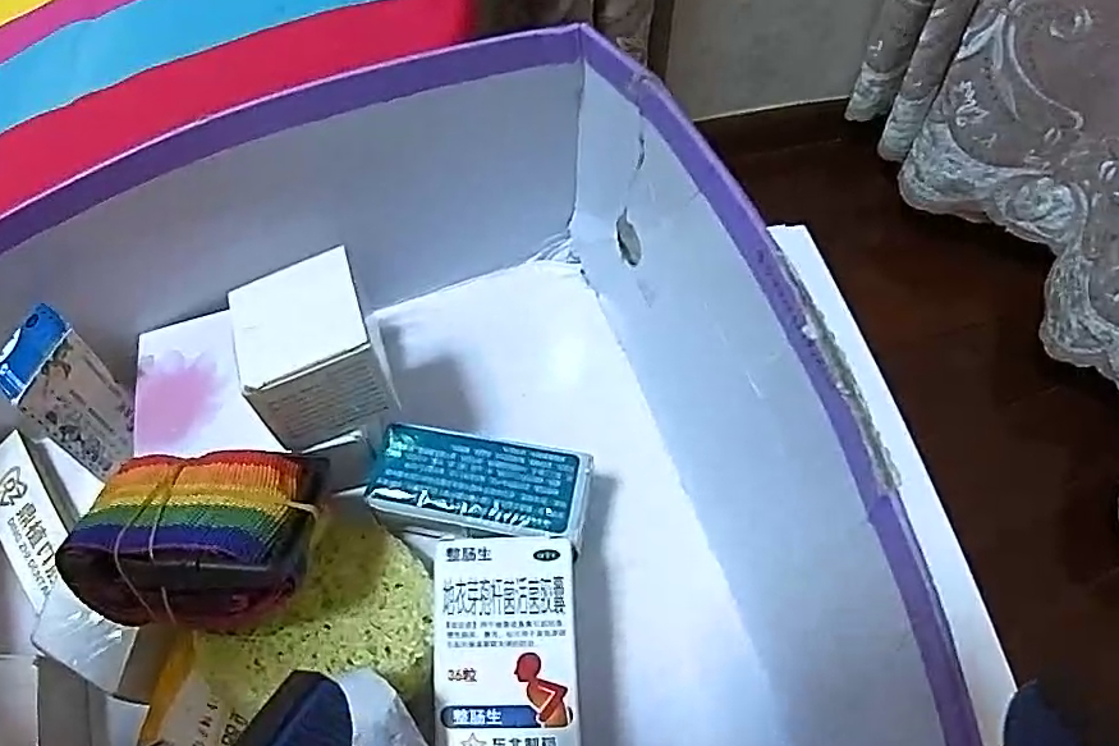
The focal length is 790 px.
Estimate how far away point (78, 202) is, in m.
0.184
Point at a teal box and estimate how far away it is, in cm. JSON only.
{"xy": [478, 480], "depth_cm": 24.3}
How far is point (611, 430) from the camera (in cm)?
28.7
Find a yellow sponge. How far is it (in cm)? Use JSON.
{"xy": [331, 630], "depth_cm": 20.9}
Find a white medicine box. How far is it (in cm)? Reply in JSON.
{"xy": [510, 655], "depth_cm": 21.0}
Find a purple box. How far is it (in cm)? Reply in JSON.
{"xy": [945, 668], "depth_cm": 15.4}
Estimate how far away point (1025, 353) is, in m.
0.932
